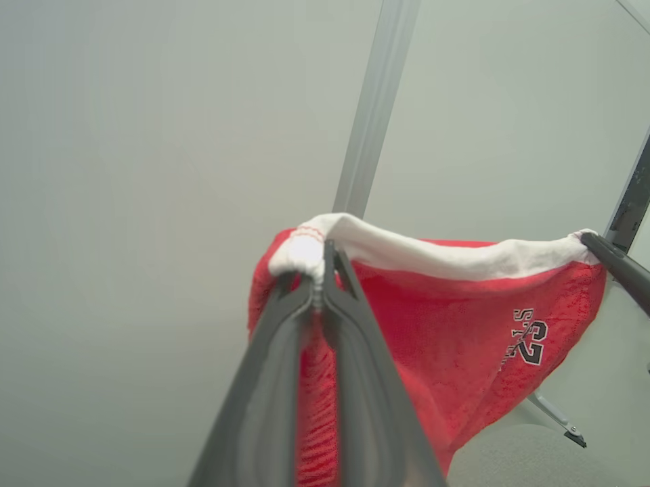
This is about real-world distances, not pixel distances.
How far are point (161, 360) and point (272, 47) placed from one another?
18.57 inches

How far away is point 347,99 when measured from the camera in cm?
46.4

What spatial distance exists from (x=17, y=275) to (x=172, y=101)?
0.280 metres

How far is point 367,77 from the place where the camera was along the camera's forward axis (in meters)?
0.464

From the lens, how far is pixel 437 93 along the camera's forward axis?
20.69 inches

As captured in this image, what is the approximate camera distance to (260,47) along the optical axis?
1.272 ft

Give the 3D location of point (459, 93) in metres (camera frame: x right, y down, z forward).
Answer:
(0.225, -0.251, 0.545)

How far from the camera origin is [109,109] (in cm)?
34.8

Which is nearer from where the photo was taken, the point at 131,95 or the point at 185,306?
the point at 131,95

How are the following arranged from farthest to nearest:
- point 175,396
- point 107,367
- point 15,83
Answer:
point 175,396 → point 107,367 → point 15,83

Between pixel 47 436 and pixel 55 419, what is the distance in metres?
0.033

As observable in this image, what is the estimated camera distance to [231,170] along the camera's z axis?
433 millimetres

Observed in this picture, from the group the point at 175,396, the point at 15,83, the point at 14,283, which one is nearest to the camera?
the point at 15,83

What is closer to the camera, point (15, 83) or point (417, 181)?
point (15, 83)

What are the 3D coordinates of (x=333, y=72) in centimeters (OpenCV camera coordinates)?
(1.3, -23.5, 44.0)

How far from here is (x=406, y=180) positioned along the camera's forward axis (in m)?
0.566

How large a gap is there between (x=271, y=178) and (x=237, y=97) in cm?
11.4

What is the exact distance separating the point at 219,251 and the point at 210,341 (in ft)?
0.500

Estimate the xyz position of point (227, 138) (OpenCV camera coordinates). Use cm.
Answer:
(-12.4, -13.8, 41.5)

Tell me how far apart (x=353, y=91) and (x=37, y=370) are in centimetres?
58.0

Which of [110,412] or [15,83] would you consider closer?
[15,83]

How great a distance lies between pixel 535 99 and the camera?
627 millimetres

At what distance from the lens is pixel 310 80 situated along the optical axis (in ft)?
1.415
